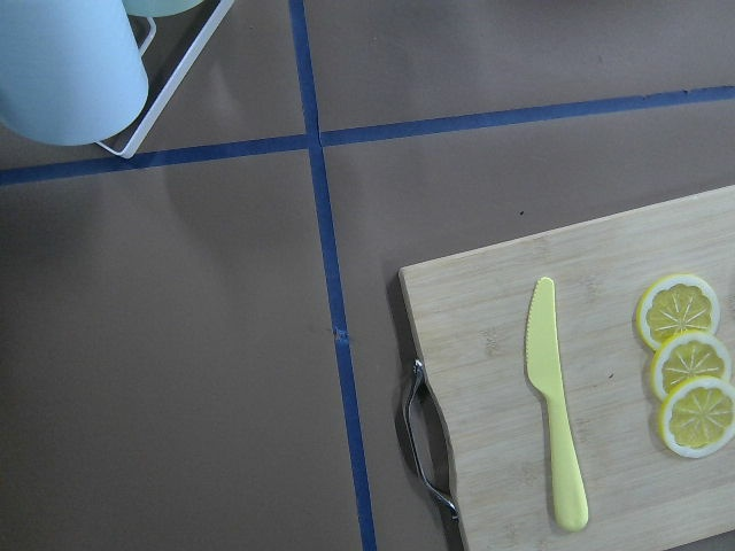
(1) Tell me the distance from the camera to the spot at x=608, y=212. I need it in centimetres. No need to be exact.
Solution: 38 centimeters.
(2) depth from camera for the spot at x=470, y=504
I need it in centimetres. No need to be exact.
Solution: 36 centimeters.
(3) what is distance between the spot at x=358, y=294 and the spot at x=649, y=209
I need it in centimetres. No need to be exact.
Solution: 21 centimeters.
